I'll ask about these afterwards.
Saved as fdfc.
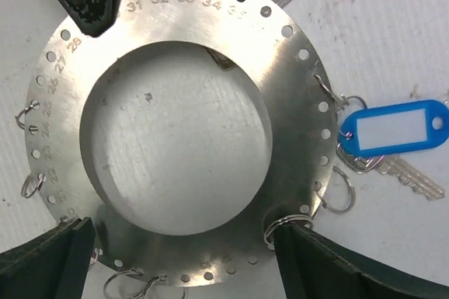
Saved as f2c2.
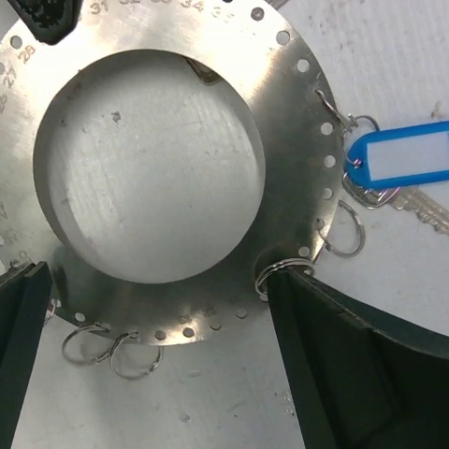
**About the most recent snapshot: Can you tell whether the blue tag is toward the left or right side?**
right

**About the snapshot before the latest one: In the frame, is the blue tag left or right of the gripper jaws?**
right

